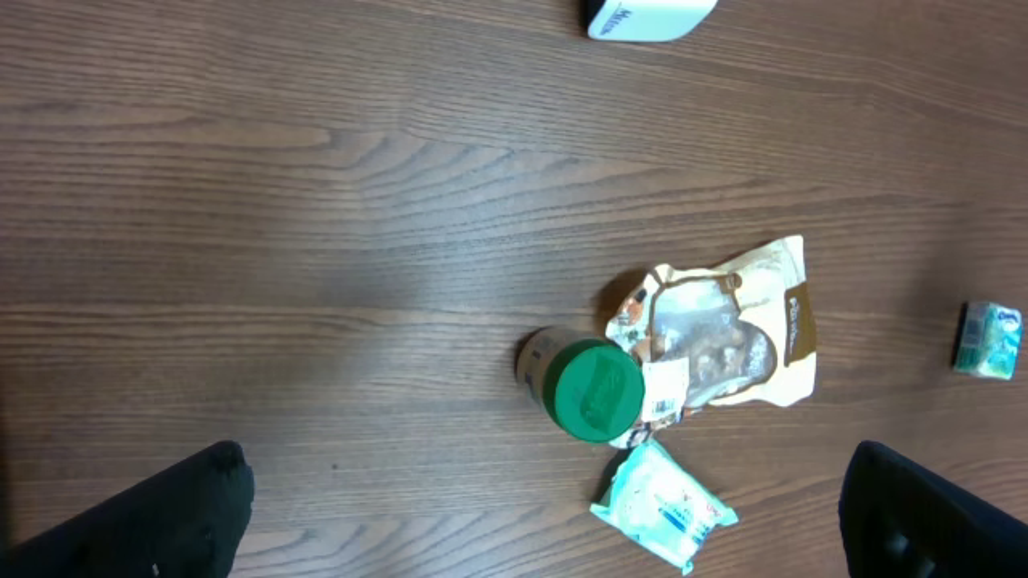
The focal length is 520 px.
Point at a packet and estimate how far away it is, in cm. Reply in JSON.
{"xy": [659, 506], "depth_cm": 43.5}
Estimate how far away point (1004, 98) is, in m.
0.549
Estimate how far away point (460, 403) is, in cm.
39.9
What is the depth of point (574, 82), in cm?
40.5
